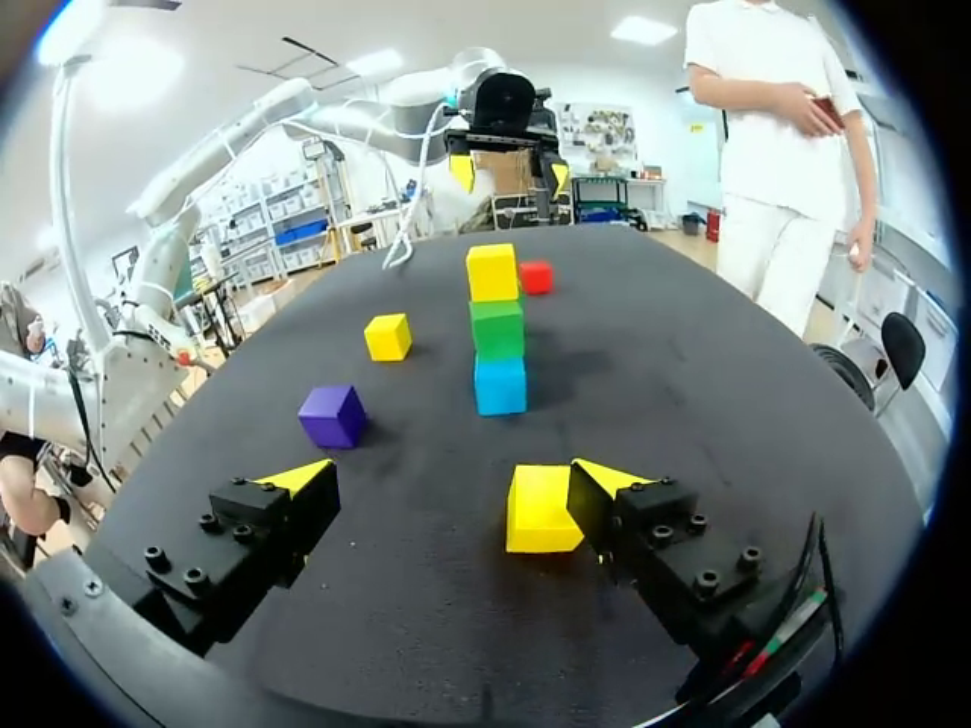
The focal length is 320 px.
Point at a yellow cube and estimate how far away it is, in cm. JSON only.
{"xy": [386, 334], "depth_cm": 26.1}
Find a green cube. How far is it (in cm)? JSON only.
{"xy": [496, 319], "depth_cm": 18.4}
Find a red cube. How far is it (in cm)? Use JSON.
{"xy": [534, 272], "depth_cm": 34.2}
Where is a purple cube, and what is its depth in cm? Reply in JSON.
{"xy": [331, 413], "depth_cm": 17.4}
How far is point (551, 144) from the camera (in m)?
0.308
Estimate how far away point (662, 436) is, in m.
0.156
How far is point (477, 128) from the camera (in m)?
0.310
